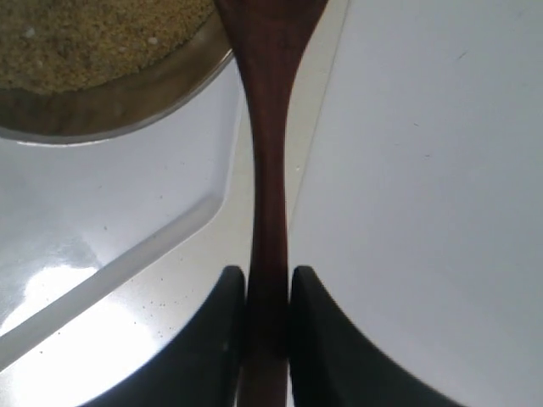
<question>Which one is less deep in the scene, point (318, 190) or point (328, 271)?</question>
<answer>point (318, 190)</answer>
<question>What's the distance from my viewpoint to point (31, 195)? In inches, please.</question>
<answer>8.7</answer>
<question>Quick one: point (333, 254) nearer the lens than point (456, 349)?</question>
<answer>No</answer>
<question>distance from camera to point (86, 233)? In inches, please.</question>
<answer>10.8</answer>
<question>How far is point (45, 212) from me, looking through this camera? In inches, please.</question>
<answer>9.3</answer>
